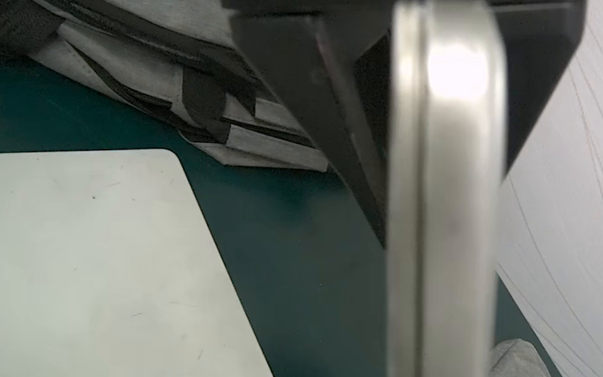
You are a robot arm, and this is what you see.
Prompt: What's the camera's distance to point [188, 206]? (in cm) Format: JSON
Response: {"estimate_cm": 40.4}

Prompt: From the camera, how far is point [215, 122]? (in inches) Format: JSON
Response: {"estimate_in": 16.5}

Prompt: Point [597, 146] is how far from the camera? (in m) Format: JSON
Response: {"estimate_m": 0.433}

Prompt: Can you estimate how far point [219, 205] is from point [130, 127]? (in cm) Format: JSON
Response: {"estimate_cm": 9.3}

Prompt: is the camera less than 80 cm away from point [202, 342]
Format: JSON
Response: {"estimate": true}

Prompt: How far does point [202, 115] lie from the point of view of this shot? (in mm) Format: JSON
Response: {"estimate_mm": 416}

